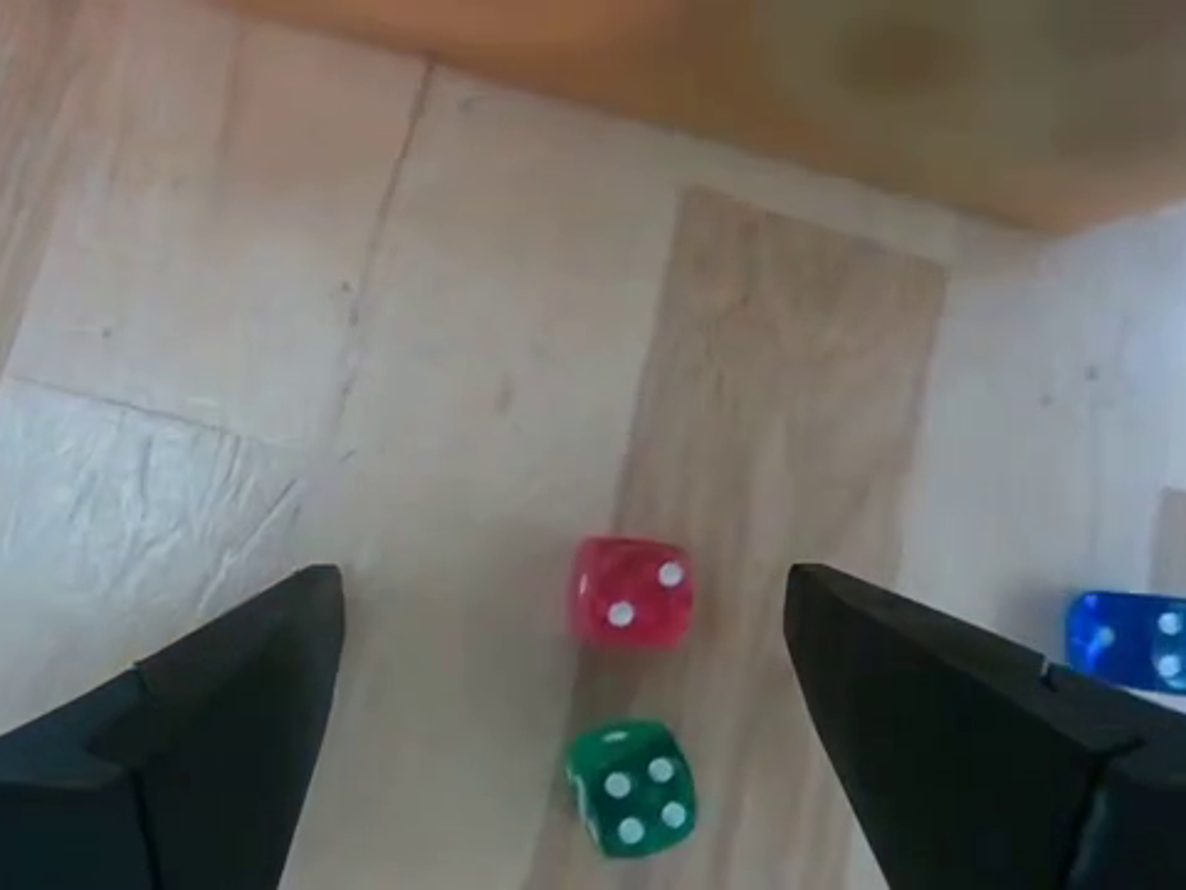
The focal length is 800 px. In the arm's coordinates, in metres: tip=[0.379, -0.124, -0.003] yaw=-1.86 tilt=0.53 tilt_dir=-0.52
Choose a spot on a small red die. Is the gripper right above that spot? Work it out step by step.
Small red die: at (631, 594)
Where the gripper would land: (575, 592)
Error right in the picture ≈ 0.006 m
Error up in the picture ≈ 0.000 m
Picture right, in the arm's axes = (cos(yaw), sin(yaw)) = (cos(-1.86), sin(-1.86)) = (-0.285, -0.958)
Picture up, in the arm's axes = (-sin(yaw), cos(yaw)) = (0.958, -0.285)
Move = error right × picture right + error up × picture up = 0.006 × (-0.285, -0.958) + 0.000 × (0.958, -0.285) = (-0.002, -0.006) m
New position = tip + move = (0.379, -0.124) + (-0.002, -0.006) = (0.377, -0.130) m
Length of the move = √((-0.002)² + (-0.006)²) = 0.006 m
Lined up (within 0.02 m)? 0.006 < 0.02, so yes
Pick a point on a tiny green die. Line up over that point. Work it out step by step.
Tiny green die: at (626, 765)
Where the gripper would land: (575, 592)
Error right in the picture ≈ 0.006 m
Error up in the picture ≈ -0.022 m
Picture right, in the arm's axes = (cos(yaw), sin(yaw)) = (cos(-1.86), sin(-1.86)) = (-0.285, -0.958)
Picture up, in the arm's axes = (-sin(yaw), cos(yaw)) = (0.958, -0.285)
Move = error right × picture right + error up × picture up = 0.006 × (-0.285, -0.958) + (-0.022) × (0.958, -0.285) = (-0.023, 0.001) m
New position = tip + move = (0.379, -0.124) + (-0.023, 0.001) = (0.356, -0.123) m
Length of the move = √((-0.023)² + 0.001²) = 0.023 m
Lined up before the move (within 0.02 m)? 0.023 ≥ 0.02, so no
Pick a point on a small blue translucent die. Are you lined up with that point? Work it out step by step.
Small blue translucent die: at (1147, 641)
Where the gripper would land: (575, 592)
Error right in the picture ≈ 0.084 m
Error up in the picture ≈ -0.007 m
Picture right, in the arm's axes = (cos(yaw), sin(yaw)) = (cos(-1.86), sin(-1.86)) = (-0.285, -0.958)
Picture up, in the arm's axes = (-sin(yaw), cos(yaw)) = (0.958, -0.285)
Move = error right × picture right + error up × picture up = 0.084 × (-0.285, -0.958) + (-0.007) × (0.958, -0.285) = (-0.031, -0.078) m
New position = tip + move = (0.379, -0.124) + (-0.031, -0.078) = (0.348, -0.202) m
Length of the move = √((-0.031)² + (-0.078)²) = 0.084 m
Lined up (within 0.02 m)? 0.084 ≥ 0.02, so no
